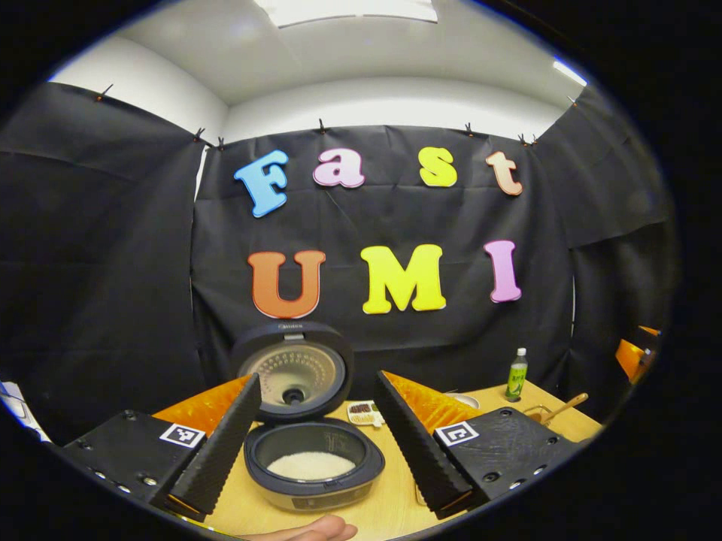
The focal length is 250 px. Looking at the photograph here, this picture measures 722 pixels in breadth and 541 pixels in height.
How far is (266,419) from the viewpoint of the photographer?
0.337m

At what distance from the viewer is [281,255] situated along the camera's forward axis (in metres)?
0.910

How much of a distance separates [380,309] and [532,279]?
728mm

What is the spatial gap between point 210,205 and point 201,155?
33.5 centimetres

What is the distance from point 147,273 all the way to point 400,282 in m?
0.977

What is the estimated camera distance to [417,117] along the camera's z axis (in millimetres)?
1079

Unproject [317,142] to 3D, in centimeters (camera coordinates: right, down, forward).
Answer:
(-18.7, -70.0, 98.0)

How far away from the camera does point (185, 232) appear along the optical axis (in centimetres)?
78.9

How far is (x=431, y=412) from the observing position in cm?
9.5

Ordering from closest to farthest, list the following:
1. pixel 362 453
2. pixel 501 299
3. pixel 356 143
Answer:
pixel 362 453 < pixel 501 299 < pixel 356 143

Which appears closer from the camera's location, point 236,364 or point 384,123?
point 236,364

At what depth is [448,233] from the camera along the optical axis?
97.5 centimetres

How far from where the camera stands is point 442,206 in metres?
0.973

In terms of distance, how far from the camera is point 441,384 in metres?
0.884

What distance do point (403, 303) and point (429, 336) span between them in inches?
7.45

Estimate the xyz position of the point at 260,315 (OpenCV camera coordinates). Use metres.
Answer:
(-0.384, 0.197, 0.849)

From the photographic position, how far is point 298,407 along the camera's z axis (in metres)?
0.355

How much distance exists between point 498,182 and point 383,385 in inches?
47.42

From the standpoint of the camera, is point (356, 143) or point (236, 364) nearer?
point (236, 364)

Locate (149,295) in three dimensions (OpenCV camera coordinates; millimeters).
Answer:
(-746, 100, 599)

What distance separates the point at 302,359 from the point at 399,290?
2.107ft

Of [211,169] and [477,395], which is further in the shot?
[211,169]

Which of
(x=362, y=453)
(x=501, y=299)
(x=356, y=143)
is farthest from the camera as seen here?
(x=356, y=143)
